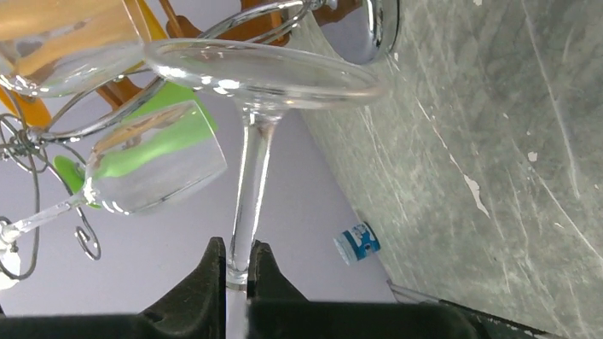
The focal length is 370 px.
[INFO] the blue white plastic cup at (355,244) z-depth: 71.2cm.
